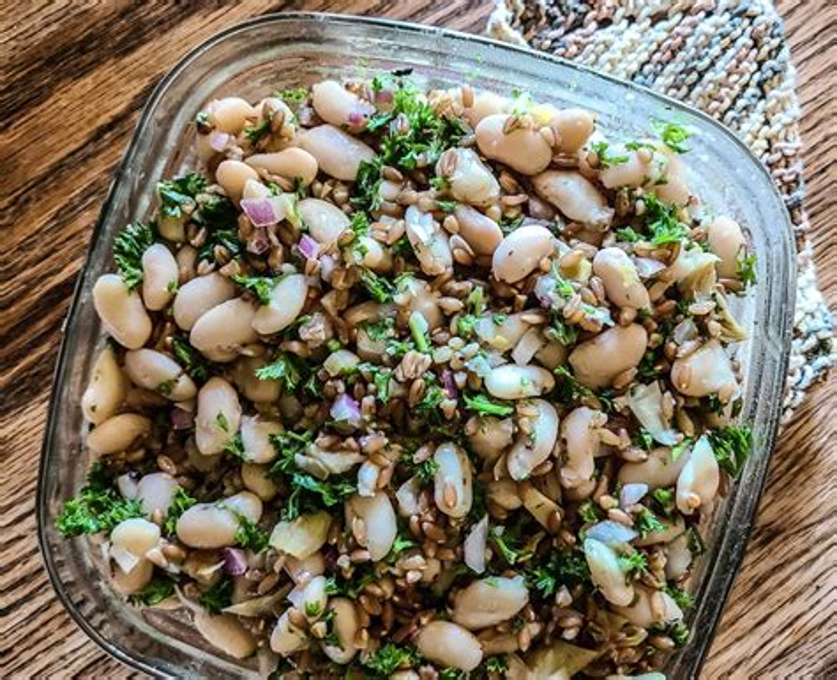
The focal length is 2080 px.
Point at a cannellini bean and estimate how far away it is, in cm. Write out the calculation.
Pixel: (534, 442)
Edges: (516, 479), (553, 407)
Span in pixels = sqrt((553 - 516)^2 + (479 - 407)^2) = 81 px
True span: about 1.8 cm
Depth = focal length * true span / span in pixels = 2080 * 1.8 / 81 = 46.2 cm
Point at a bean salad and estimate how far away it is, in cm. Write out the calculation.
Pixel: (419, 385)
Edges: (85, 412), (737, 364)
Span in pixels = sqrt((737 - 85)^2 + (412 - 364)^2) = 654 px
True span: about 15.0 cm
Depth = focal length * true span / span in pixels = 2080 * 15.0 / 654 = 47.7 cm
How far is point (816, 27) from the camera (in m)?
0.569
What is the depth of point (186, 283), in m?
0.482
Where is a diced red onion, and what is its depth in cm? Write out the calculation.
Pixel: (475, 546)
Edges: (474, 569), (484, 516)
Span in pixels = sqrt((484 - 474)^2 + (569 - 516)^2) = 54 px
True span: about 1.2 cm
Depth = focal length * true span / span in pixels = 2080 * 1.2 / 54 = 46.2 cm
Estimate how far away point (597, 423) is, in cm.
47.0
